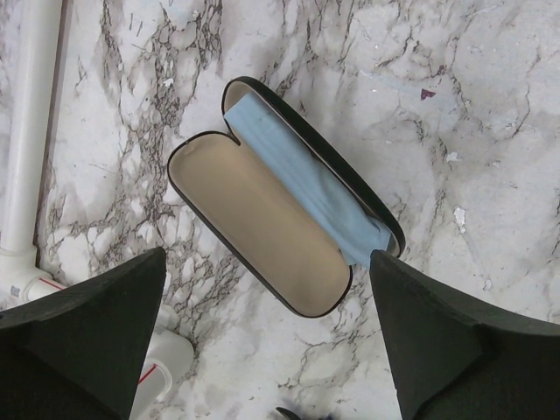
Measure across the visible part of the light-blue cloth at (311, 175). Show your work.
Real span ≈ 2.7 cm
Edge pixels: (292, 194), (322, 165)
Span in pixels = √((322 - 292)² + (194 - 165)²) = 42 px
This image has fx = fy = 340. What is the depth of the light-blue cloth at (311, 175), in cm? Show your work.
Depth = focal length · real span / span in pixels = 340 · 2.7 / 42 = 21.9 cm
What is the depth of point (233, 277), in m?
0.297
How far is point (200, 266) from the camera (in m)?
0.303
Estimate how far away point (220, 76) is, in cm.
26.4
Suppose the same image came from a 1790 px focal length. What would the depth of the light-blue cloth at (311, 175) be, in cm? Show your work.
Depth = focal length · real span / span in pixels = 1790 · 2.7 / 42 = 115.1 cm
